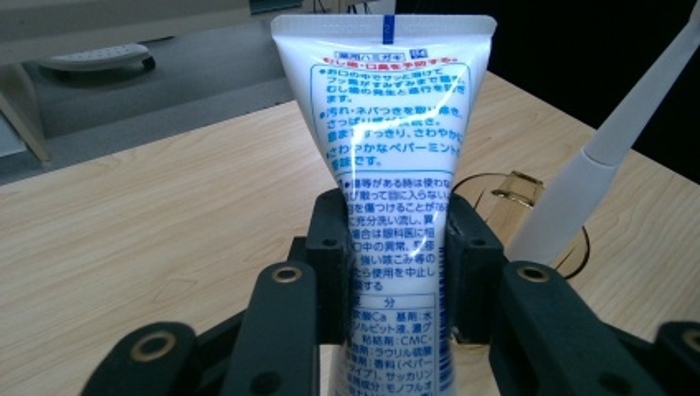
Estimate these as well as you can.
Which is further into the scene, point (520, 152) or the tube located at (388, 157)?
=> Point (520, 152) is further away.
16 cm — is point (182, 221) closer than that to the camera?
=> No
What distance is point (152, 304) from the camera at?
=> I'd say 25 cm.
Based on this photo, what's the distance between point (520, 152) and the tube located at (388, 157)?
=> Close to 37 cm.
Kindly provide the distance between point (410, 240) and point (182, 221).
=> That's roughly 27 cm.
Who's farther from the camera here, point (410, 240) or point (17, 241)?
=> It would be point (17, 241).
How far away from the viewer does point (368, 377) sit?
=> Roughly 8 cm.
